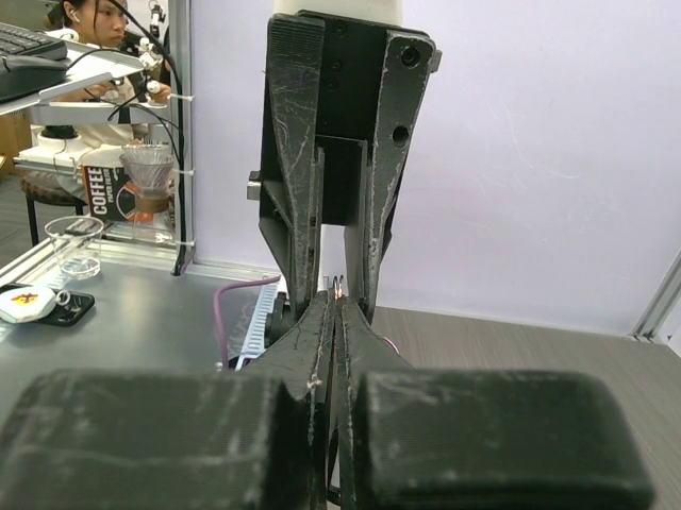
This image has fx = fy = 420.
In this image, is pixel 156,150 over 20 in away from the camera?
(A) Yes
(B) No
A
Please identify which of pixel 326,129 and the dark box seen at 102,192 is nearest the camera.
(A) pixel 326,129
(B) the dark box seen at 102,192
A
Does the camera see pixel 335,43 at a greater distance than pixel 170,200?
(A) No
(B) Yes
A
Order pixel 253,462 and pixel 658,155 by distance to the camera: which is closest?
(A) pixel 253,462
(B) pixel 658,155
A
